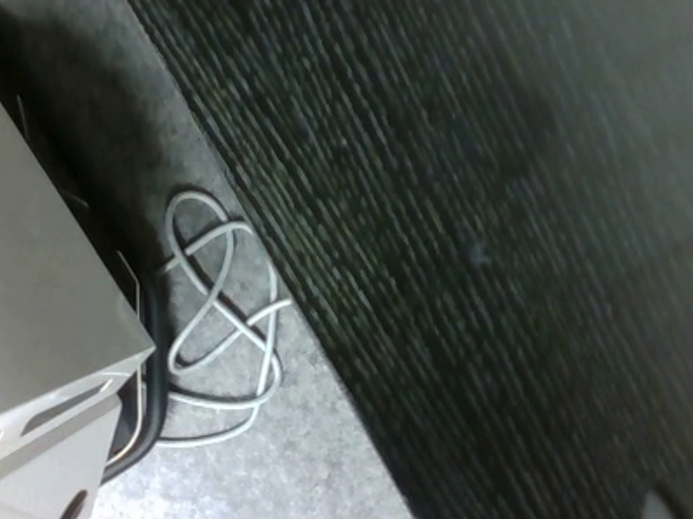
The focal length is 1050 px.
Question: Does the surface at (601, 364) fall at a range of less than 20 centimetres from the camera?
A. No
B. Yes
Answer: A.

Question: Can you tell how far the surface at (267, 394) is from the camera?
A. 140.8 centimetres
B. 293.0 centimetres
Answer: A.

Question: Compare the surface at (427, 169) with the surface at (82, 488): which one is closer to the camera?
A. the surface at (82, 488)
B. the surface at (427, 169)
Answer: B.

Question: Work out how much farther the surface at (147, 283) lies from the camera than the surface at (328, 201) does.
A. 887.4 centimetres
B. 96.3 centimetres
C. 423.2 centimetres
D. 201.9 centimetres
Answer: B.

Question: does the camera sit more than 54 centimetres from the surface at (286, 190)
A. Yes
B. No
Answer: B.

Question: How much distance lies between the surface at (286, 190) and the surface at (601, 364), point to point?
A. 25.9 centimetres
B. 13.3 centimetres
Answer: B.

